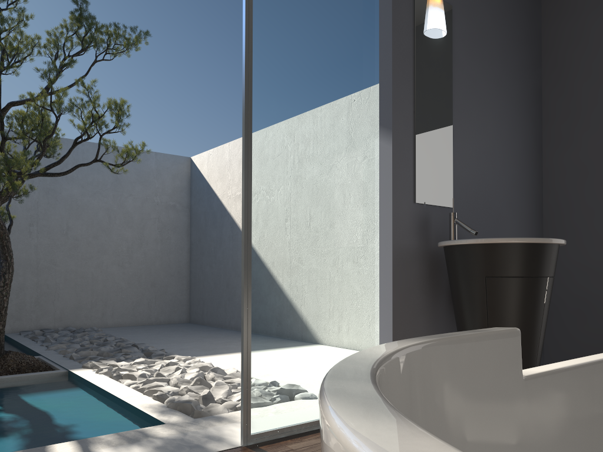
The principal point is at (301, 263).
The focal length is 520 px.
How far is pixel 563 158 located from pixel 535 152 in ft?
0.65

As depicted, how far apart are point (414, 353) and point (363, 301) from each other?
2.35 m

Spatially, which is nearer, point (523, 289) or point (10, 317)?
point (523, 289)

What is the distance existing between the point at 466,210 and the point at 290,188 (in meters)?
1.32

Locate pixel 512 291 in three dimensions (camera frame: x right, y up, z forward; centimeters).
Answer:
(104, -14, 256)

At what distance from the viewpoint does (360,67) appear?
2.93 m

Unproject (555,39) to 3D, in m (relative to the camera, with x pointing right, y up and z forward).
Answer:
(1.89, 1.67, 3.88)

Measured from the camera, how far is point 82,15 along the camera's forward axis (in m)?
4.37

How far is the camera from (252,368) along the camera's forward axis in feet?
8.07

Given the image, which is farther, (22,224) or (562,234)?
(22,224)

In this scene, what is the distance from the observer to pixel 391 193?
9.55 feet

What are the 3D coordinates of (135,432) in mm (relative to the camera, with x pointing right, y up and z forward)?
(-836, -850, 2618)

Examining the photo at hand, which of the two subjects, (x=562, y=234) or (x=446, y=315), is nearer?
(x=446, y=315)

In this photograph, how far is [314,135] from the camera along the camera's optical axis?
2718mm

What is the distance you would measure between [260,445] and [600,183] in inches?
115

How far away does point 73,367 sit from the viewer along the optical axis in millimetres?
4451

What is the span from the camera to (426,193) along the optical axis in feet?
10.1

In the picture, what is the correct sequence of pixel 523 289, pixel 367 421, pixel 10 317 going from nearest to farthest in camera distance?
pixel 367 421 → pixel 523 289 → pixel 10 317

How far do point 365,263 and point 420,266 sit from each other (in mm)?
354

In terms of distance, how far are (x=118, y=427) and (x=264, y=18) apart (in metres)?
2.28

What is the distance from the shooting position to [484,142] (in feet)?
11.4

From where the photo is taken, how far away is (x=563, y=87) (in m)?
3.82

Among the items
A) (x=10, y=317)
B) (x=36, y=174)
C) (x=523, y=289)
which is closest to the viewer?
(x=523, y=289)
